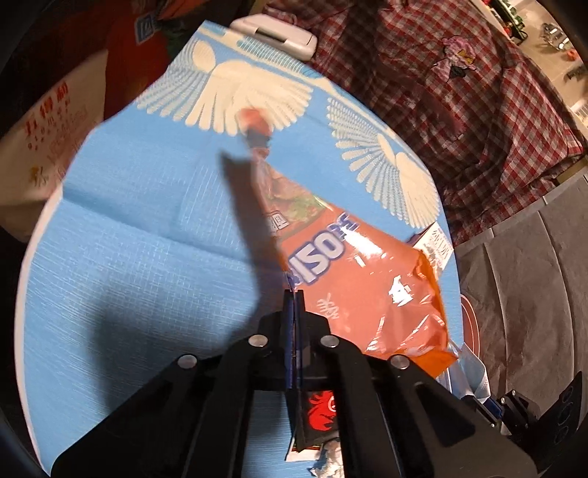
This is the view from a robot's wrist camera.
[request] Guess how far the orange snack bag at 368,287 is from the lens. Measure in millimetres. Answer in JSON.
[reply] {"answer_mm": 141}
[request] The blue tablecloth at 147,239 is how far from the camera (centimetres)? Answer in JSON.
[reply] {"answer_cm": 12.3}
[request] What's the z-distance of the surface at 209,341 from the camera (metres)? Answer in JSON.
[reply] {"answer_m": 0.120}
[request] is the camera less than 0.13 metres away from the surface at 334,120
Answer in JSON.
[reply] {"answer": false}
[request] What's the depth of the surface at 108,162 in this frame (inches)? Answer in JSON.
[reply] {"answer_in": 4.4}
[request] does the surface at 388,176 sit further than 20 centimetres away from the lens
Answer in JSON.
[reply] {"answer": true}
